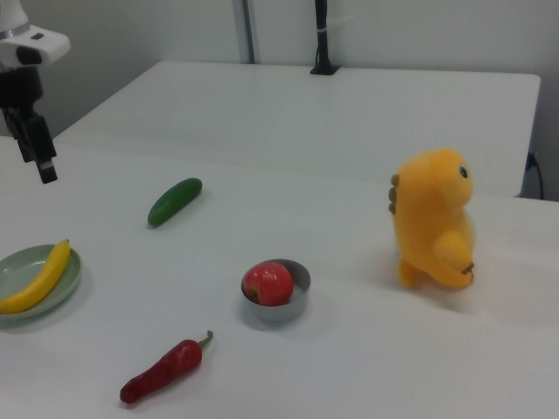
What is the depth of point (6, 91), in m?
0.81
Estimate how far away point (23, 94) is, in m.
0.82
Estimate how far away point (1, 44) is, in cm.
77.0
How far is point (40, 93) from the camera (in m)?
0.84
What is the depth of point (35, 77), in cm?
83.2
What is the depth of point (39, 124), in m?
0.81
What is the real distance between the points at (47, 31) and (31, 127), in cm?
13.1
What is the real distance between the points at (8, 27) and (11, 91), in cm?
8.5
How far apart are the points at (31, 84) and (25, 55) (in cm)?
5.4
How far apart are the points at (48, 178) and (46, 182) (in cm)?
1.1
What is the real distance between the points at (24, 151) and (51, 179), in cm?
9.9
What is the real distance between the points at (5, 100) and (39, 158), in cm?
8.9
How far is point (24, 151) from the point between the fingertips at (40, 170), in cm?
4.8
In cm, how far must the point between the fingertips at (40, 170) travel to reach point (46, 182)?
4.9
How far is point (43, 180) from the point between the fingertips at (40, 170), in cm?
5.0
